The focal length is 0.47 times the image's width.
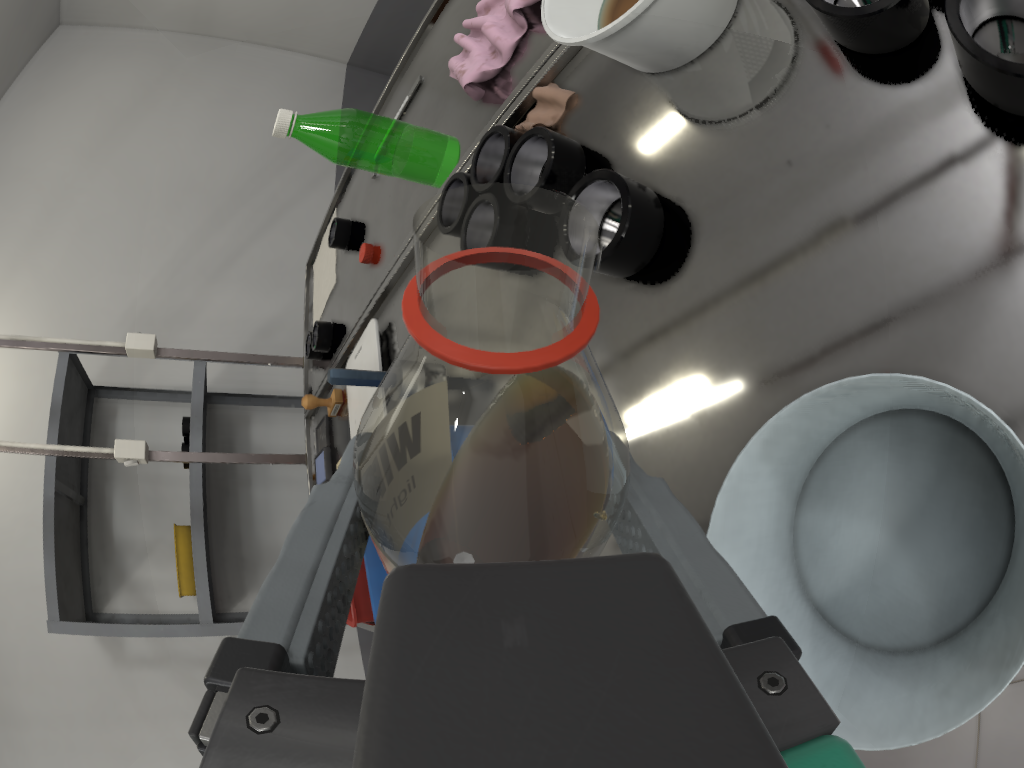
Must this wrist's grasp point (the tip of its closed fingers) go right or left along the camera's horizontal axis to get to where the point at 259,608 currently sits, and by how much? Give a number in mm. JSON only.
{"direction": "left", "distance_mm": 38}

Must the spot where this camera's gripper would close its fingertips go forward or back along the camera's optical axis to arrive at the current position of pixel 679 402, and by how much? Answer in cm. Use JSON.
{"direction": "forward", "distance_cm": 10.7}

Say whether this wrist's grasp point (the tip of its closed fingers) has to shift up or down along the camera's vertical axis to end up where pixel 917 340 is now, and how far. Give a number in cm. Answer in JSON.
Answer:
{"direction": "up", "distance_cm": 4.4}

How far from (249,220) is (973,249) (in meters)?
2.551

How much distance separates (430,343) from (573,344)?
0.023 m

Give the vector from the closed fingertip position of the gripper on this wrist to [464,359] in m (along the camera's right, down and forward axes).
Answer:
(0.002, -0.028, -0.092)

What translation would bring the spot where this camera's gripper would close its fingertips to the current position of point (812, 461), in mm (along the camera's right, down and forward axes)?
(153, 13, 30)

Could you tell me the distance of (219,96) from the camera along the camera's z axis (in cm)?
216.4

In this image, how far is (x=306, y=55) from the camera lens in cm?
267.0

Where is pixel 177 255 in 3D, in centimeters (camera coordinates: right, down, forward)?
(-153.1, -58.8, 178.2)

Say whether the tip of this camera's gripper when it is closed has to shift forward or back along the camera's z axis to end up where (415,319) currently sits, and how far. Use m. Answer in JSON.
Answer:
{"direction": "back", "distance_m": 0.087}

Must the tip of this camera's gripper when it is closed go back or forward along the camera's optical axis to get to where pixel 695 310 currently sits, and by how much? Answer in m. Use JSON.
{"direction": "forward", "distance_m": 0.100}

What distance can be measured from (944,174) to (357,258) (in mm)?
893

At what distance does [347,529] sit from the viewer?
105 mm

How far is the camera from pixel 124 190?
1.689m

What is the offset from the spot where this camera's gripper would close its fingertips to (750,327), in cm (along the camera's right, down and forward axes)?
(13.7, -5.5, 6.9)

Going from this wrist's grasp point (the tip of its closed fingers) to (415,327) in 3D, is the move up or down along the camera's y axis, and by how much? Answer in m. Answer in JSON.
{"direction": "up", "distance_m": 0.034}

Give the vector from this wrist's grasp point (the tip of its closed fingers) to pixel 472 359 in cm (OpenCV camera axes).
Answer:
(0.3, -2.8, -9.2)

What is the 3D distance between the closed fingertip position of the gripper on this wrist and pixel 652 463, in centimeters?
15.7

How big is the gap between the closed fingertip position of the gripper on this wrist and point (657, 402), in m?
0.157
